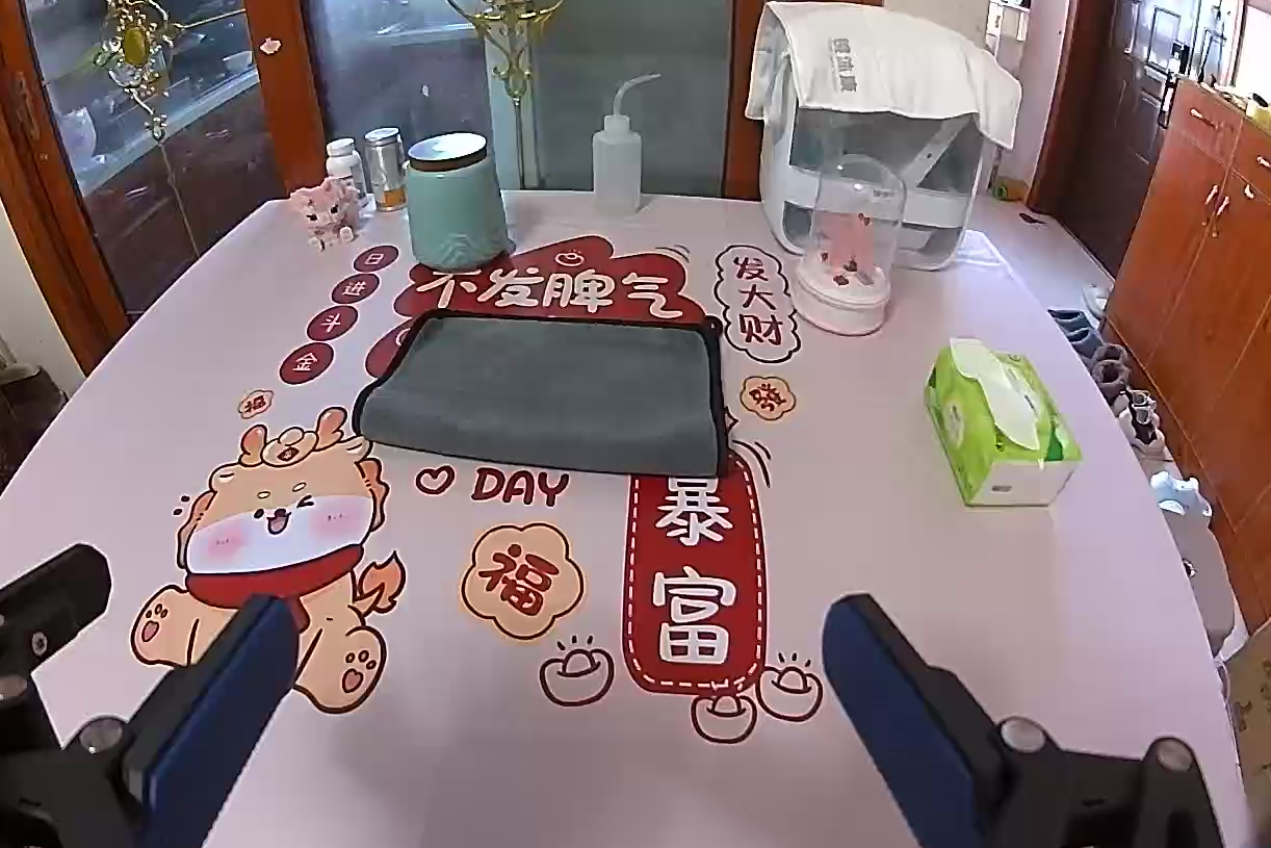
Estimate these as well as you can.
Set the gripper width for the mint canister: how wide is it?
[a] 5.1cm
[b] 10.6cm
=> [b]
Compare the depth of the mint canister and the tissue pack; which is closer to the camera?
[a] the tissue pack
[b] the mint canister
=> [a]
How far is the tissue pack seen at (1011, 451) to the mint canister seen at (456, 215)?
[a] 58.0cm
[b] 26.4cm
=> [a]
